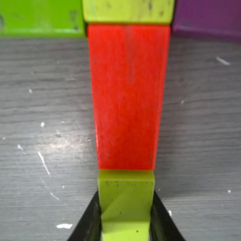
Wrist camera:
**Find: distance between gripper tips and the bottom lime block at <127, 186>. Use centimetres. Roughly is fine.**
3 centimetres in a straight line.

